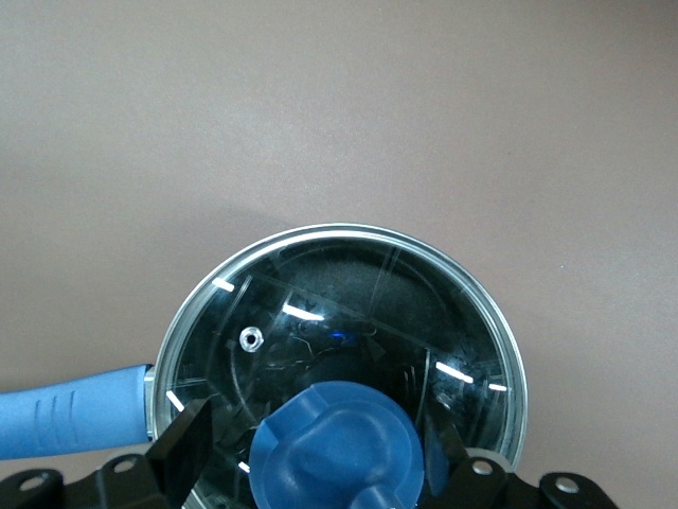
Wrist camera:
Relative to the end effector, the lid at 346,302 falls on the right.
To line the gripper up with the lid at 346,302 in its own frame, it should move 13 millimetres to the right and 35 millimetres up.
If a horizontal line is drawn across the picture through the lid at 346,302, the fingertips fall below it.
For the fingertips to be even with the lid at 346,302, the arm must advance 53 millimetres.
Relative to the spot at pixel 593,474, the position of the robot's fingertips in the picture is higher.
